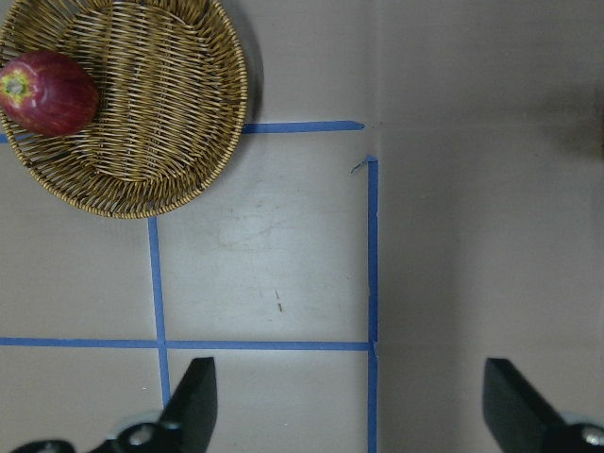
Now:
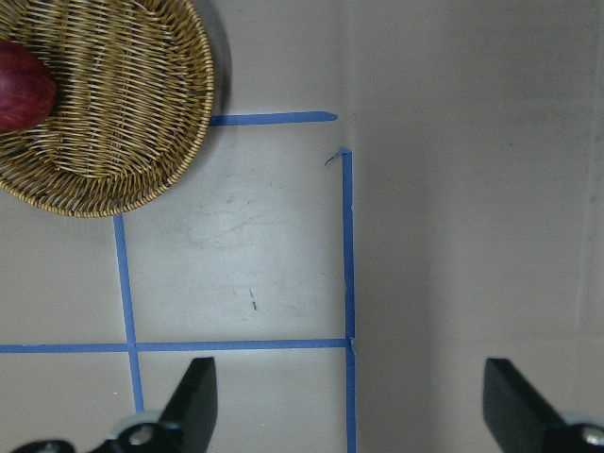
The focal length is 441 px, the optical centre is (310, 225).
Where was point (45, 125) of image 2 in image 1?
[87, 131]
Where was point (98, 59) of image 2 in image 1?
[138, 70]
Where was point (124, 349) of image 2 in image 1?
[154, 346]
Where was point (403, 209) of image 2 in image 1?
[427, 217]
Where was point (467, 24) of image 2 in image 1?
[494, 37]
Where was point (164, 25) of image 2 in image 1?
[201, 38]
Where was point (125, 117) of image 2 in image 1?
[161, 124]
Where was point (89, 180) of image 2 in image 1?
[126, 183]
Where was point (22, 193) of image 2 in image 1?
[64, 195]
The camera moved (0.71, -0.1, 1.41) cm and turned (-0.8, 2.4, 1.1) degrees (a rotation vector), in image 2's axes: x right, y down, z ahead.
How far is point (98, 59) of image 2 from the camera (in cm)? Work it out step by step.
In image 1: (138, 70)
Lens distortion: small
Corrected for the turn = (138, 70) rotated by (0.8, -2.4, -1.1) degrees = (112, 64)
Shift in x = 112 - 98 = 14 px
Pixels from centre = 112 - 310 = -198 px
Depth = (focal length * move right - pixels from centre * move ahead) / shift = (441 * 0.71 - (-198) * 1.41) / 14 = (313.11 - (-279.18)) / 14 = 592.29 / 14 = 42.3 cm
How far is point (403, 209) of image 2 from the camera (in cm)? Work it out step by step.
In image 1: (427, 217)
Lens distortion: small
Corrected for the turn = (427, 217) rotated by (0.8, -2.4, -1.1) degrees = (407, 209)
Shift in x = 407 - 403 = 4 px, too small to triangulate
Estimated depth ≈ 43.9 cm
